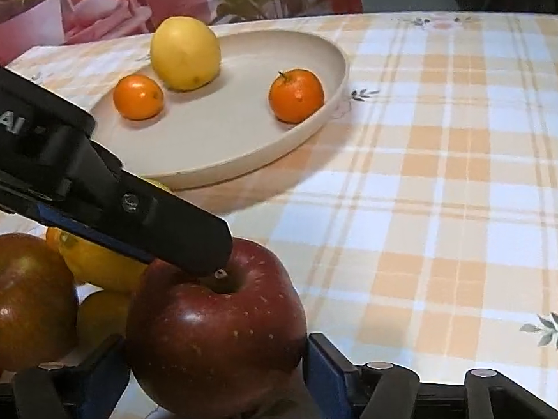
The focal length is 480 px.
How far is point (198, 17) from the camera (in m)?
0.849
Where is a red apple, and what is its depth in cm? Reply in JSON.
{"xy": [211, 348], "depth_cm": 11.6}
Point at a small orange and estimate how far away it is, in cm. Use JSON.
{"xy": [296, 91], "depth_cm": 27.9}
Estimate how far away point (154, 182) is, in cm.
26.2
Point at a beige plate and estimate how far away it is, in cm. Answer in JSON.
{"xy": [218, 131], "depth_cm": 31.5}
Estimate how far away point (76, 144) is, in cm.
9.4
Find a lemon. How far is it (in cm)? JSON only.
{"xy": [182, 45], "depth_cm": 34.3}
